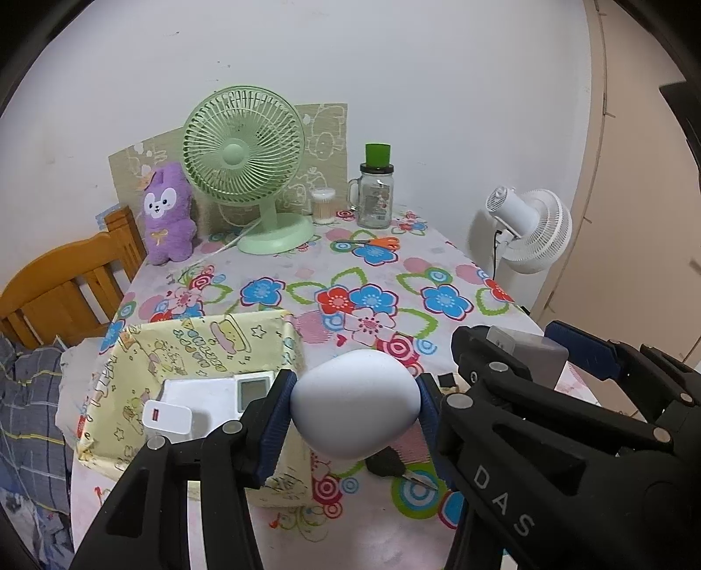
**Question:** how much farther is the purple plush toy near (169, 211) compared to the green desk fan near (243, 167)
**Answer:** 92 millimeters.

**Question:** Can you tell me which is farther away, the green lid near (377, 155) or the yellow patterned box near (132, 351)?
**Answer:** The green lid.

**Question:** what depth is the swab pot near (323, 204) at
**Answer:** 579 millimeters.

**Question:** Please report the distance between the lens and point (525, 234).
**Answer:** 670 millimeters.

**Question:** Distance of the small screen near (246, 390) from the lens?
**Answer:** 250 millimeters.

